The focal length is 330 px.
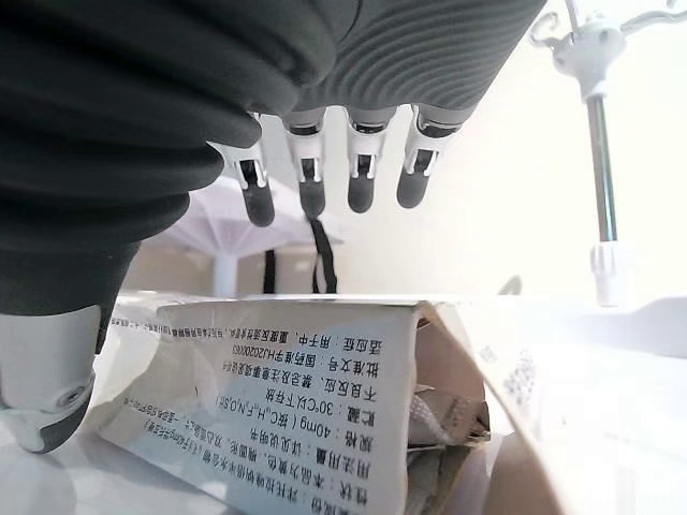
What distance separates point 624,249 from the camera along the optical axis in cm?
29.4

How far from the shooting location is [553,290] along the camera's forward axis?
459mm

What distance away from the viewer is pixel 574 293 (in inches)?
17.64

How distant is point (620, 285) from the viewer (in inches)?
11.64

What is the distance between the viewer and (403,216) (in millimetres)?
565

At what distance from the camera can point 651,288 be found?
1.389 ft

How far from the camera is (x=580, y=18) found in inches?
12.86

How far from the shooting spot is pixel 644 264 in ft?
1.405
